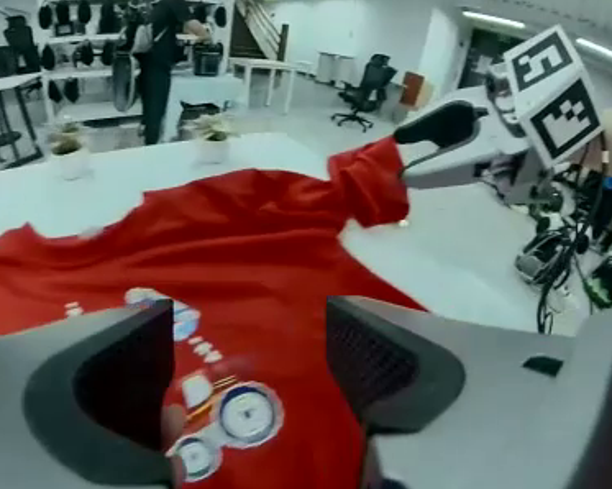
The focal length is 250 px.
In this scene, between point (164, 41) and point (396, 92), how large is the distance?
14.815ft

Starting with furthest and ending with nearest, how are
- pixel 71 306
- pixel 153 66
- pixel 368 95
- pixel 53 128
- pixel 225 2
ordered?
pixel 368 95, pixel 225 2, pixel 153 66, pixel 53 128, pixel 71 306

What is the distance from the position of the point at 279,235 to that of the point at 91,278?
18.2 cm

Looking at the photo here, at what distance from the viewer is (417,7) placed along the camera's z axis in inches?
127.14

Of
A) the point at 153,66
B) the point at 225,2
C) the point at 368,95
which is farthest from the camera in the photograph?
the point at 368,95

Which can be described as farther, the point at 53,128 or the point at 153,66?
the point at 153,66

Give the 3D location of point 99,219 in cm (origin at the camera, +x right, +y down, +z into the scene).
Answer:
(-23.4, -1.6, 22.3)

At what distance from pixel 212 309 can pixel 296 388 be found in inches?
3.37

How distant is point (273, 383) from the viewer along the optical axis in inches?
6.58

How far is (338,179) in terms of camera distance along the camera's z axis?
30.1 cm

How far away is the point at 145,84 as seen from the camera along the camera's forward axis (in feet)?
4.308

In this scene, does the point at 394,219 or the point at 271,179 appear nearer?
the point at 271,179

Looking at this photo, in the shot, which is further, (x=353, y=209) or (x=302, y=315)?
(x=353, y=209)

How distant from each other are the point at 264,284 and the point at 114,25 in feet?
9.520

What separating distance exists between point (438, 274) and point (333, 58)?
6.071 meters

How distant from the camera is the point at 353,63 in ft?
14.804

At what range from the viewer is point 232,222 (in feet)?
0.819

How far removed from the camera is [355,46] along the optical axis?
14.299 feet

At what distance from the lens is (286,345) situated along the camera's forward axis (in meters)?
0.190

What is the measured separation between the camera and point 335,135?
10.093ft

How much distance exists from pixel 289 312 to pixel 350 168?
188 millimetres

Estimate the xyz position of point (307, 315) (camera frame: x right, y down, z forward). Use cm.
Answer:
(0.2, 6.0, 21.4)

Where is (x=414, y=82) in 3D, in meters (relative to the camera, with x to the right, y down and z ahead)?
(2.268, -2.978, 4.059)
